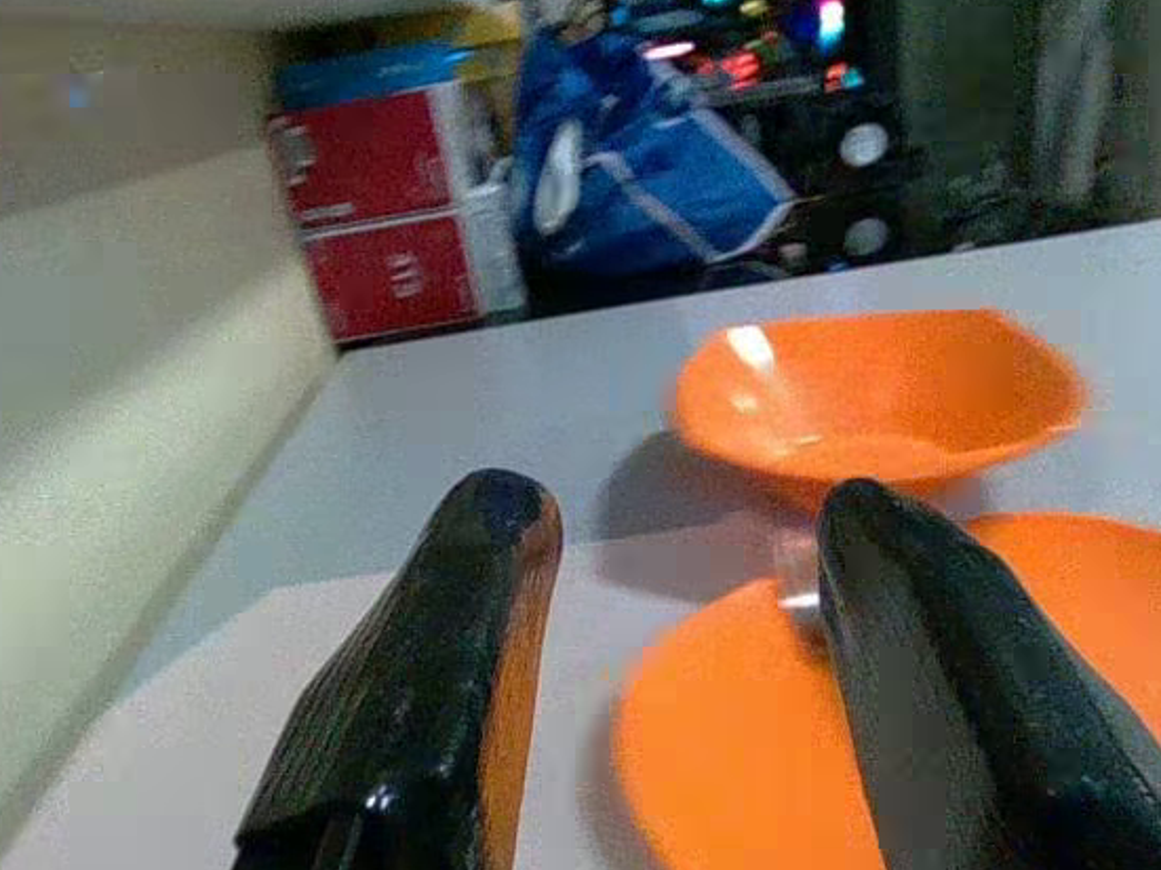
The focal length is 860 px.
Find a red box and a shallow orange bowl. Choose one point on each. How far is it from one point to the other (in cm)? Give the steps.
Red box: at (390, 274), depth ≈ 80.7 cm
Shallow orange bowl: at (911, 401), depth ≈ 45.6 cm
Gap in the image plane ≈ 39.4 cm
Depth gap = 80.7 - 45.6 = 35.1 cm
Straight-line distance = sqrt(gap in the image plane^2 + depth gap^2) = sqrt(39.4^2 + 35.1^2) = 52.8 cm
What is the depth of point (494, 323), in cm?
82.6
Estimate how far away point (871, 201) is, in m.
1.035
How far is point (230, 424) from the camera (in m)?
0.600
